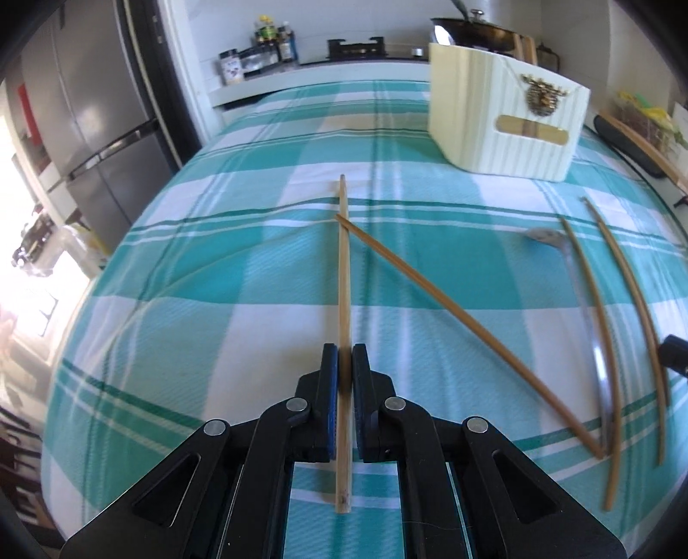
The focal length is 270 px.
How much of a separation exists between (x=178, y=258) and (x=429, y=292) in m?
0.192

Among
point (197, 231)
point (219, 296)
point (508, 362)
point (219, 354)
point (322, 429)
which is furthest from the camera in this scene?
point (197, 231)

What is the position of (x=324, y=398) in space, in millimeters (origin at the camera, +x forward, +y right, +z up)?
(81, -5, -37)

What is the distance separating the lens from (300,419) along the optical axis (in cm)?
7.1

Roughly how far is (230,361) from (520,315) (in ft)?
0.551

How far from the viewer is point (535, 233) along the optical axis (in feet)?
0.525

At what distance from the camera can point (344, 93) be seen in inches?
17.66

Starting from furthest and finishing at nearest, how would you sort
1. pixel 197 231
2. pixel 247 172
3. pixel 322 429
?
pixel 247 172, pixel 197 231, pixel 322 429

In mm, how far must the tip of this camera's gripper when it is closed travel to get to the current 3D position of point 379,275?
53

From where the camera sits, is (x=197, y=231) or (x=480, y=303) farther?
(x=197, y=231)

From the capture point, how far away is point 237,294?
16.0 cm

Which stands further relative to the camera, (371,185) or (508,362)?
(371,185)

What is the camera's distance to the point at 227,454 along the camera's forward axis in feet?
0.186

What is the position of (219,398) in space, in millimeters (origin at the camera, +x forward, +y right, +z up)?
(120, -64, -60)

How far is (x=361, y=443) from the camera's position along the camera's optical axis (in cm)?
6.5

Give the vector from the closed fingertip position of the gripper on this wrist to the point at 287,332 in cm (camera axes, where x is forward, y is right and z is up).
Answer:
(1.1, -2.9, 0.9)

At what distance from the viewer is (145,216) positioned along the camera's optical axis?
0.820 feet

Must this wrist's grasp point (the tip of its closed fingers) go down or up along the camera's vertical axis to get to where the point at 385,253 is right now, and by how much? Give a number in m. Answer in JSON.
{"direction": "up", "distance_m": 0.054}

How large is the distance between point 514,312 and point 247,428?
0.147 m

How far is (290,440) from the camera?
0.065 m

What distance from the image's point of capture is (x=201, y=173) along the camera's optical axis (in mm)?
285

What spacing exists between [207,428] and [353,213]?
171 mm

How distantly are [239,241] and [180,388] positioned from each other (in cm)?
11.5

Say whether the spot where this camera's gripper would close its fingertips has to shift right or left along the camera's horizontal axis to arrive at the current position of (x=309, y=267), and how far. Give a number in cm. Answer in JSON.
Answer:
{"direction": "left", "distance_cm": 2.0}

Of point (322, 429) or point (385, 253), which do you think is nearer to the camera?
point (322, 429)

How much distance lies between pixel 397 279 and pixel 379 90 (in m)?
0.496

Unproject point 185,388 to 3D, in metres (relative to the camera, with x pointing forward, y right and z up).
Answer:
(0.124, -0.089, -0.059)
